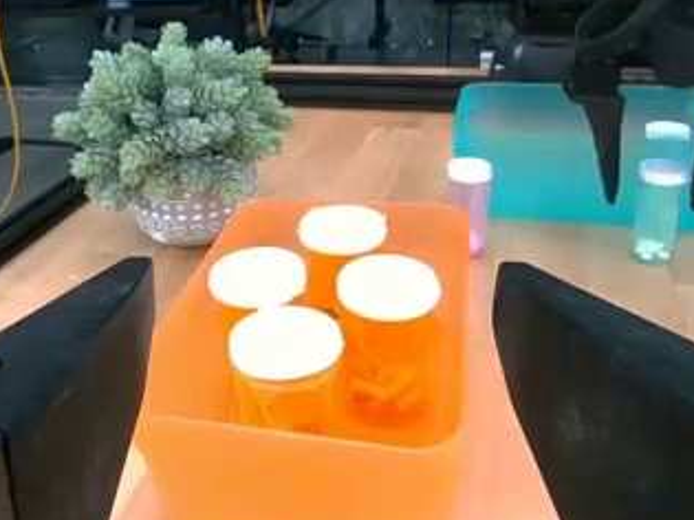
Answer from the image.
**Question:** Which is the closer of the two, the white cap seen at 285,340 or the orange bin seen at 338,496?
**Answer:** The orange bin.

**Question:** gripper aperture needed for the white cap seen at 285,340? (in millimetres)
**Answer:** 45 millimetres.

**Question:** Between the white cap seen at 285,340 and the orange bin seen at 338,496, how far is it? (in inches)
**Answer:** 2.5 inches.

